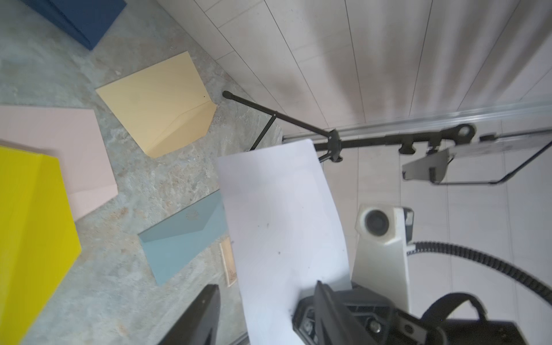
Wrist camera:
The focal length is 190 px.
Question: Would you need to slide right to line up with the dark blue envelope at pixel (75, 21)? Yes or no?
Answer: no

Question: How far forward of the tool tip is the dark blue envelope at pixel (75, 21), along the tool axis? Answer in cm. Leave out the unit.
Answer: 27.5

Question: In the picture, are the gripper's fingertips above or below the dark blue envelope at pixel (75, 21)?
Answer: below

